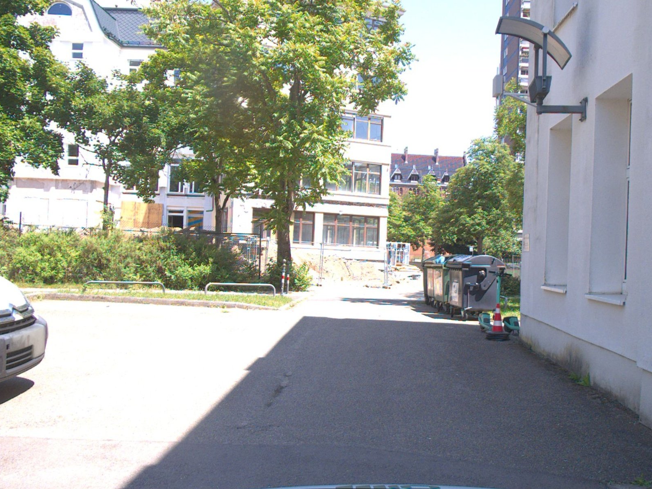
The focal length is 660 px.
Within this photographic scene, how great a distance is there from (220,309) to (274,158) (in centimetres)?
756

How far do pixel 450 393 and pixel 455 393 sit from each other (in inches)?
2.2

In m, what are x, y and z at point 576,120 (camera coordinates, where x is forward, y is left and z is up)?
(8.53, -3.29, 1.55)

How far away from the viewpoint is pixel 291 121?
24114 mm

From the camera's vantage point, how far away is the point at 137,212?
55.7 meters

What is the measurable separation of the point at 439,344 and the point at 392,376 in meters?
3.07

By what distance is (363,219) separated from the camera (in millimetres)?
54179

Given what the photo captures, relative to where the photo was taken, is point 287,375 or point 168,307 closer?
point 287,375

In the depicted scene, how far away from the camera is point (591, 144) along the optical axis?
313 inches

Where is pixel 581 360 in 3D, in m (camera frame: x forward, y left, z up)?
(8.08, -3.18, -1.38)

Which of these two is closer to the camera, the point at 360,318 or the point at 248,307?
the point at 360,318

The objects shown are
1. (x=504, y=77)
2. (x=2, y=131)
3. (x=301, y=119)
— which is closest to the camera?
(x=504, y=77)

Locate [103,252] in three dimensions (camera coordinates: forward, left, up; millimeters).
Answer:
(20739, 6913, -243)

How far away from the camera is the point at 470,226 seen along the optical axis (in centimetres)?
6114

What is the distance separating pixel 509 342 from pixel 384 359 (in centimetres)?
303

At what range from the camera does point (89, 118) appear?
21.4m

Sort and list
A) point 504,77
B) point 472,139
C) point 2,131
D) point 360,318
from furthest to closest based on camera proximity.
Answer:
point 472,139
point 2,131
point 360,318
point 504,77

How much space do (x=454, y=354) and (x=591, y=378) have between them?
2295 mm

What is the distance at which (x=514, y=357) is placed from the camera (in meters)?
9.44

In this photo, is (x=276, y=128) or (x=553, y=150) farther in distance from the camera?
(x=276, y=128)

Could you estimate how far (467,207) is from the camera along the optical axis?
66462 millimetres

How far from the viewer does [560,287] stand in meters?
9.43

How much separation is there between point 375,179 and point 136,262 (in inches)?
1453
